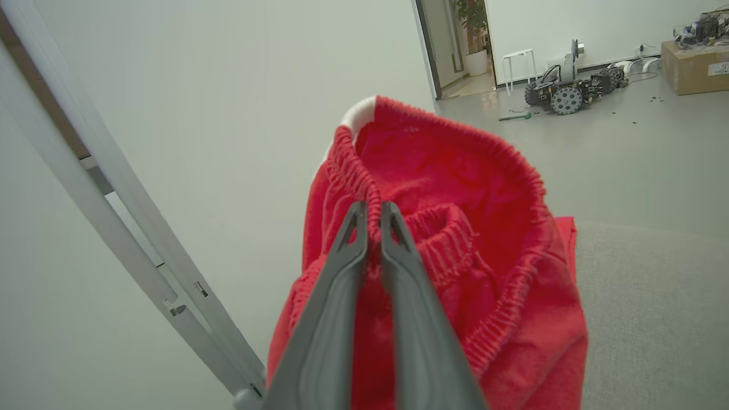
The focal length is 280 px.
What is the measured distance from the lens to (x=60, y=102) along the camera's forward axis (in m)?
0.37

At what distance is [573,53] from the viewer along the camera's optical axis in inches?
87.52

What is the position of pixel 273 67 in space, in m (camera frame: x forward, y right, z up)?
(0.590, -0.196, 0.274)

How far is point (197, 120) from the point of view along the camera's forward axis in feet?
1.62

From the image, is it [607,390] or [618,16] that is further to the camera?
[618,16]

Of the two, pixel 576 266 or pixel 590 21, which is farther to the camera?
pixel 590 21

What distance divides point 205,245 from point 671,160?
2.05m

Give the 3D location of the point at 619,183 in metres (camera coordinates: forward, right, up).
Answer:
(1.330, 1.257, 0.055)

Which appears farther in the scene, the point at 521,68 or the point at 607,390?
the point at 521,68

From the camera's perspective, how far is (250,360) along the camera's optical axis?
587 mm

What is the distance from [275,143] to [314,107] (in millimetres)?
143

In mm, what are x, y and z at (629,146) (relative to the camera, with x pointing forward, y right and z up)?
(1566, 1544, 285)

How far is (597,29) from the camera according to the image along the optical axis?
100.17 inches

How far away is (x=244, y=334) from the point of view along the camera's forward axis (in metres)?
0.57

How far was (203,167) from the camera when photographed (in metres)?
0.50

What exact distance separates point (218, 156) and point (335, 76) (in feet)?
1.21

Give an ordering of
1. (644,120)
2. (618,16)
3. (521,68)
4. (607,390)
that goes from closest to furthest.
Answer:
(607,390), (644,120), (618,16), (521,68)

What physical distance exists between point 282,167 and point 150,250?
288mm

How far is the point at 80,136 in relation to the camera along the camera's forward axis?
0.39 metres

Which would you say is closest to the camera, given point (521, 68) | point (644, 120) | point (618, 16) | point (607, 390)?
point (607, 390)

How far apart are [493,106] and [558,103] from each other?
955mm

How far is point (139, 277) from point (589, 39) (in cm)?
375.0

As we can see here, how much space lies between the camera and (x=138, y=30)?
0.42 m
